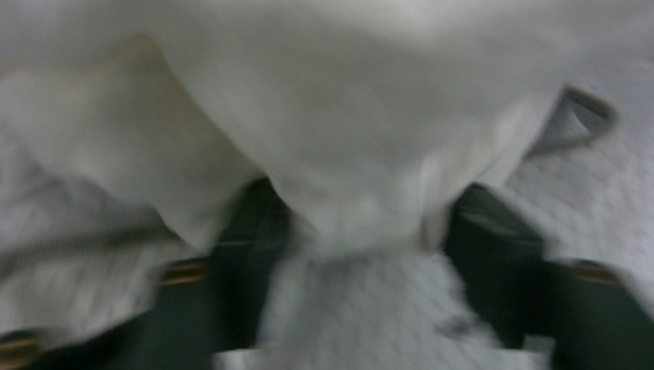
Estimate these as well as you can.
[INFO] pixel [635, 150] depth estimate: 145 millimetres.
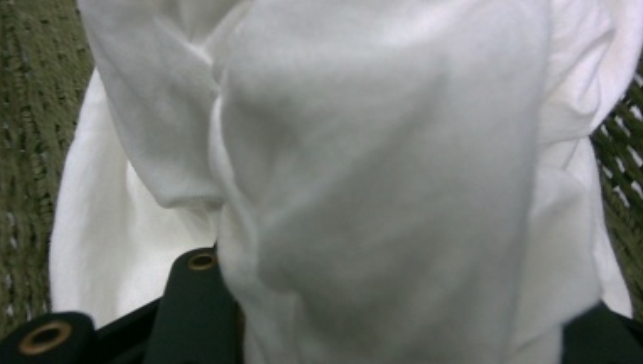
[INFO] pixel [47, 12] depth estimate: 196 millimetres.
